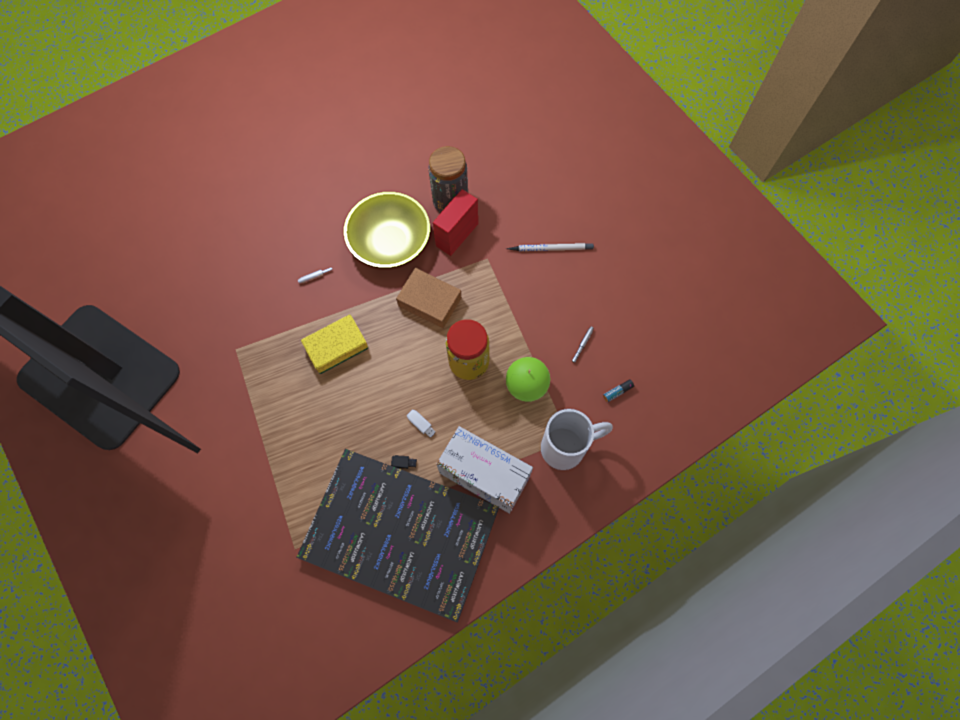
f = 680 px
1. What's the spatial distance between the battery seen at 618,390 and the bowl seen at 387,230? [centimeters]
around 47.7 centimetres
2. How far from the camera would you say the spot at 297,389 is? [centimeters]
around 108.3 centimetres
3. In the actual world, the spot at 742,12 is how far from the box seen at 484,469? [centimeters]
around 197.2 centimetres
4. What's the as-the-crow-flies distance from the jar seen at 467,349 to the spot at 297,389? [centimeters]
around 29.3 centimetres
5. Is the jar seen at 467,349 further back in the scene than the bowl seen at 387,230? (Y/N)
N
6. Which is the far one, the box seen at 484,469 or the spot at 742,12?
the spot at 742,12
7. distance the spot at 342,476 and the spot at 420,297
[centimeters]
around 30.7 centimetres
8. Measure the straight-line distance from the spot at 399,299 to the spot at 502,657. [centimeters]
around 92.2 centimetres
